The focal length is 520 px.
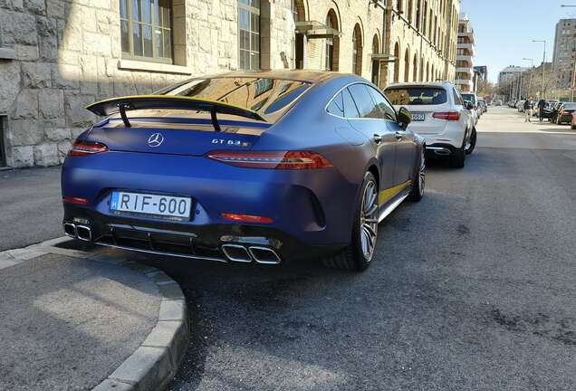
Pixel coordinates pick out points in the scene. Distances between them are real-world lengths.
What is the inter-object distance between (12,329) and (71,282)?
722 millimetres

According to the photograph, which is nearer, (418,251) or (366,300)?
(366,300)

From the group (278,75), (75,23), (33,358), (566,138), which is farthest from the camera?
(566,138)

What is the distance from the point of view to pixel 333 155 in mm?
3432

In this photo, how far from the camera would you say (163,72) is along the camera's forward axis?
10430 mm

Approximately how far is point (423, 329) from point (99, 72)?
24.9 feet

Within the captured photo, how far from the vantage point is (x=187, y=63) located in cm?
1109

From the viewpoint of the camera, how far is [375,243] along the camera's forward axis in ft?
15.1

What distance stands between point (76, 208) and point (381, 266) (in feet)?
7.85

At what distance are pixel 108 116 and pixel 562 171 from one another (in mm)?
9519

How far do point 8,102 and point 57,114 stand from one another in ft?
2.75

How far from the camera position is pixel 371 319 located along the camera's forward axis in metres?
3.25

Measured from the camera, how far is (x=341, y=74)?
4477mm

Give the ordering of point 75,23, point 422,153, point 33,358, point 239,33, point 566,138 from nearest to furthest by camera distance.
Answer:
point 33,358 < point 422,153 < point 75,23 < point 239,33 < point 566,138

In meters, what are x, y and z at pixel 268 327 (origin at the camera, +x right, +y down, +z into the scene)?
(-0.12, 0.80, 3.13)

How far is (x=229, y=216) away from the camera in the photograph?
10.0 feet

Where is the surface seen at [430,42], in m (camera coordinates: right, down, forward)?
(13.15, -14.07, 47.56)

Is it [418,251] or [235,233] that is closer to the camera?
[235,233]

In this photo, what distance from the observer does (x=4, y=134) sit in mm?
7469

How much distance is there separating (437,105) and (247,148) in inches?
291

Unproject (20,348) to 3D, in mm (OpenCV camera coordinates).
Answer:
(-1315, 754, 2535)

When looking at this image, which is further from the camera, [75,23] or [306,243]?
[75,23]

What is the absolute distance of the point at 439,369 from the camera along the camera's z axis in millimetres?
2664
